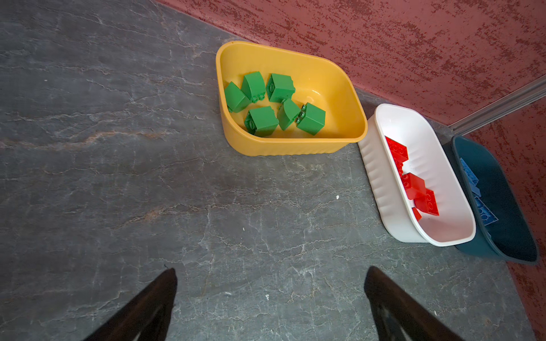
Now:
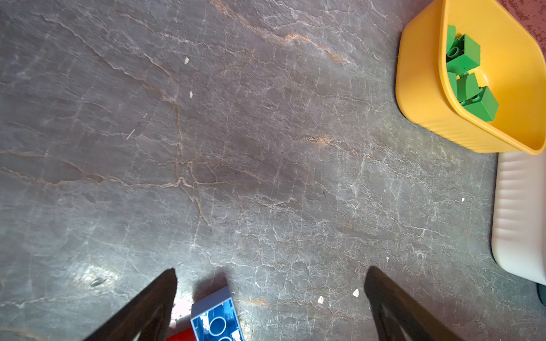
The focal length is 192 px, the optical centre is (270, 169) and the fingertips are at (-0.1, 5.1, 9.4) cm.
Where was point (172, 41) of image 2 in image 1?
out of view
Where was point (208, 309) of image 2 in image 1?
out of view
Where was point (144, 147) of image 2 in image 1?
out of view
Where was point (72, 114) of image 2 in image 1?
out of view
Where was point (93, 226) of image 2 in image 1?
out of view
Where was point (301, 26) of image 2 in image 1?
[105, 124]
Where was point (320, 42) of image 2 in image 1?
[130, 129]
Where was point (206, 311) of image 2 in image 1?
out of view
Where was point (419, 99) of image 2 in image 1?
[235, 141]
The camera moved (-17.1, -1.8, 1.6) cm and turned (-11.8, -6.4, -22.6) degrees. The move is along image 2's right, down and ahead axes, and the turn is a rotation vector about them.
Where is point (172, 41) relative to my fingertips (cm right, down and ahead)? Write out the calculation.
Same point in image 1: out of view, so can't triangulate
Depth by eye ~ 17.1 cm
Right of the camera ~ -8.8 cm
Down from the camera ~ -10.6 cm
Offset = (right, down, depth) - fingertips = (-8.8, -10.6, 17.1) - (-0.1, 5.1, 9.4) = (-8.7, -15.7, 7.7) cm
Between the fingers? no
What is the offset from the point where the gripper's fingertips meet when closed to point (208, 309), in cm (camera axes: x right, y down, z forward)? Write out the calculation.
Same point in image 1: out of view, so can't triangulate
Depth by eye ~ 14.5 cm
Right of the camera ~ -4.7 cm
Down from the camera ~ 9.9 cm
Offset = (right, down, depth) - fingertips = (-4.7, 9.9, 14.5) - (-0.1, 5.1, 9.4) = (-4.6, 4.8, 5.1) cm
Between the fingers? no
